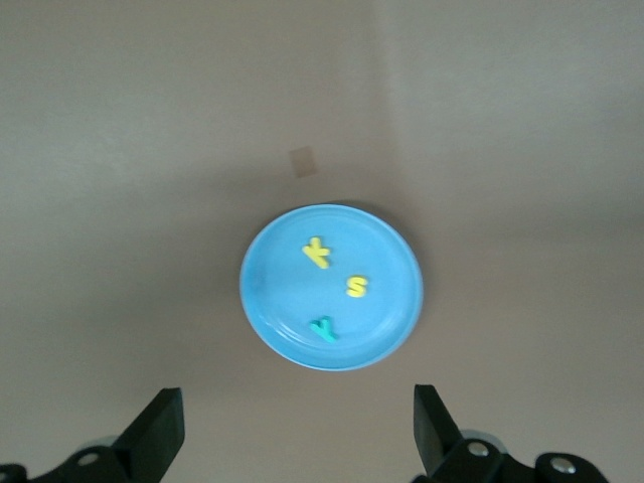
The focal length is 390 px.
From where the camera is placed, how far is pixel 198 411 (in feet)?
1.71

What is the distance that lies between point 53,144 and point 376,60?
0.36 meters

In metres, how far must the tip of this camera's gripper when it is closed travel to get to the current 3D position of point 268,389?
0.36

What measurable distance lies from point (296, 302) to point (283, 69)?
0.25 m

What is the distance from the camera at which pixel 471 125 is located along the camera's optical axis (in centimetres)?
38.4

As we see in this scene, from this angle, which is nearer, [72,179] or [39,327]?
[72,179]

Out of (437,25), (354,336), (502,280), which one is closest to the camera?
(437,25)

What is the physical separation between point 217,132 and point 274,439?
39.9 cm

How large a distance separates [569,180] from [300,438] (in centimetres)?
44.5

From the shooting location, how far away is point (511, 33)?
35.7 cm

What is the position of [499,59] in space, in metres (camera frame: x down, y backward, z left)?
(-0.175, -0.365, -0.164)

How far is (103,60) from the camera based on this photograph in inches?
15.66

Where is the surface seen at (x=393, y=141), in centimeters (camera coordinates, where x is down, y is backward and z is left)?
(-10.6, -39.5, -7.0)

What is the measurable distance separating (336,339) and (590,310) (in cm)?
28.5

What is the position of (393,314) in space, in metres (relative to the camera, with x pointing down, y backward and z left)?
(0.078, -0.442, -0.078)

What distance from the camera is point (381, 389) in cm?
48.4

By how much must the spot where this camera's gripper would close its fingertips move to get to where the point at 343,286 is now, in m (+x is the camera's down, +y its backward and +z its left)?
(-0.017, -0.278, -0.031)

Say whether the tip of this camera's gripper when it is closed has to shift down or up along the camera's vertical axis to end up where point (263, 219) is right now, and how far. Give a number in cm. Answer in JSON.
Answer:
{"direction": "up", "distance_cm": 9.1}

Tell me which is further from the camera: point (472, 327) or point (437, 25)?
point (472, 327)

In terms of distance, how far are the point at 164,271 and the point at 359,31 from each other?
0.34 metres

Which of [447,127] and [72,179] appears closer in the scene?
[447,127]

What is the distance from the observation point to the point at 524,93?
0.37 meters

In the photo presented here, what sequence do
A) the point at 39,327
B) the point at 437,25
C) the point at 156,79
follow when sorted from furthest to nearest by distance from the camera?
the point at 39,327 → the point at 156,79 → the point at 437,25

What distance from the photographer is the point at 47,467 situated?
1.890 ft

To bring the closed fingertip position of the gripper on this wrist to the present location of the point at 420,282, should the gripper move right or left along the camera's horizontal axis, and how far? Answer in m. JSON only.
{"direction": "right", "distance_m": 0.111}

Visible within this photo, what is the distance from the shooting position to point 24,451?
570 mm

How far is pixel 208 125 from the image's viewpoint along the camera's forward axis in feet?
1.34
